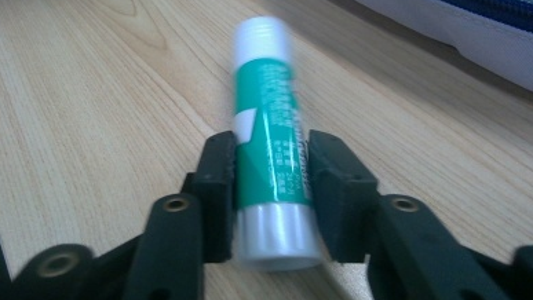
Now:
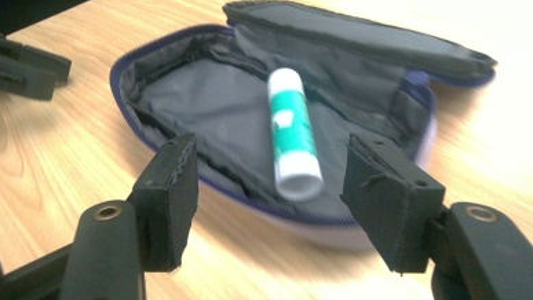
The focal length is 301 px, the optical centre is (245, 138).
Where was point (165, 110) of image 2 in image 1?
out of view
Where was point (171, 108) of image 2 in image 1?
out of view
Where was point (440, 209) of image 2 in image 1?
on the gripper
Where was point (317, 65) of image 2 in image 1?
out of view
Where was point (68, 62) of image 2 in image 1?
out of view
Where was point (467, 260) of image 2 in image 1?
on the gripper
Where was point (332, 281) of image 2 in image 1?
out of view
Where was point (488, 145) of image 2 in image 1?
out of view
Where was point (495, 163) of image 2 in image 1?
out of view
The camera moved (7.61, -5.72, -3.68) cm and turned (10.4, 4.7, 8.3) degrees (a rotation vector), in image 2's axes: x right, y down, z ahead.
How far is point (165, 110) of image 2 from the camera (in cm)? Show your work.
In image 1: out of view, so can't triangulate
Depth ~ 23.1 cm
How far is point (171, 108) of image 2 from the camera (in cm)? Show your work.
In image 1: out of view, so can't triangulate
Depth ~ 23.4 cm
